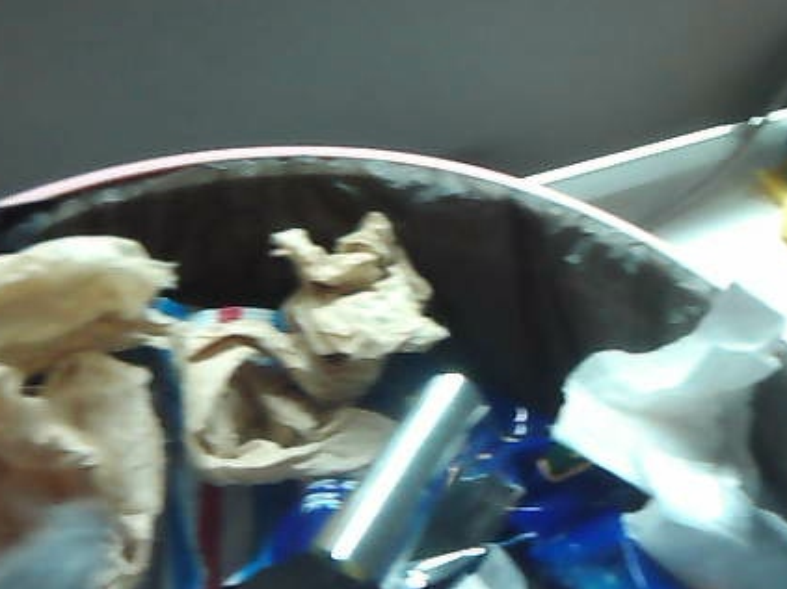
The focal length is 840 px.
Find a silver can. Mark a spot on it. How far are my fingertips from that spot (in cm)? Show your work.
Where the fingertips would meet: at (413, 529), depth: about 9.5 cm
Silver can: at (406, 472), depth: about 17.2 cm
Ahead = object depth - fingertip depth = 17.2 - 9.5 = 7.7 cm
Right of the fingertips: about -0.9 cm
Down from the fingertips: about 1.9 cm
Distance = sqrt(ahead^2 + right^2 + down^2) = sqrt(7.7^2 + (-0.9)^2 + 1.9^2) = 8.0 cm
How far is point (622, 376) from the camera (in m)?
0.208
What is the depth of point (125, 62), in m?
0.444
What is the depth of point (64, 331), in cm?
17.2
